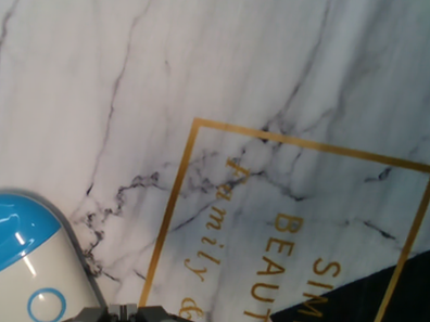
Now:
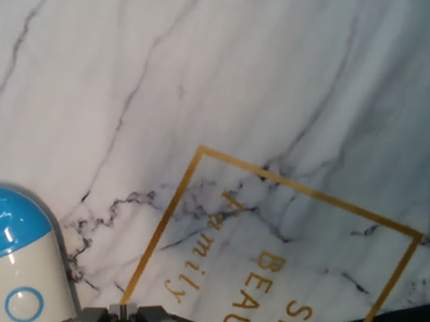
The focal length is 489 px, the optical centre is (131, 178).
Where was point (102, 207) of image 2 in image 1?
[108, 197]
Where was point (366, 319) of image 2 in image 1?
[398, 265]
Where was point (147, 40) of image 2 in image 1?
[124, 21]
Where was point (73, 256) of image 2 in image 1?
[88, 251]
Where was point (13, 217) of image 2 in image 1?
[21, 219]
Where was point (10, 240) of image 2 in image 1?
[22, 243]
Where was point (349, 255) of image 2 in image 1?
[367, 203]
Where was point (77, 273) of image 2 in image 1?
[95, 268]
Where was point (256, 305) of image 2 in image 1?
[282, 269]
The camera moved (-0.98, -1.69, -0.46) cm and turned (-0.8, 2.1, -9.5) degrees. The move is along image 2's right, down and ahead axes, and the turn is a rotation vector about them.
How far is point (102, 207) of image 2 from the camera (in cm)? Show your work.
Match in image 1: (108, 197)
Lens distortion: small
Without the rotation = (108, 197) rotated by (0.8, -2.1, 9.5) degrees = (88, 185)
Shift in y = 185 - 207 = -22 px
Pixels from centre = 185 - 178 = 7 px
Depth = (focal length · move down - pixels from centre · move ahead) / shift = (489 · (-1.69) - 7 · (-0.46)) / (-22) = (-826.41 - (-3.22)) / (-22) = -823.19 / (-22) = 37.4 cm
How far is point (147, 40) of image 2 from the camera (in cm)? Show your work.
Match in image 1: (124, 21)
Lens distortion: small
Without the rotation = (124, 21) rotated by (0.8, -2.1, 9.5) degrees = (133, 13)
Shift in y = 13 - 40 = -27 px
Pixels from centre = 13 - 178 = -165 px
Depth = (focal length · move down - pixels from centre · move ahead) / shift = (489 · (-1.69) - (-165) · (-0.46)) / (-27) = (-826.41 - 75.9) / (-27) = -902.31 / (-27) = 33.4 cm
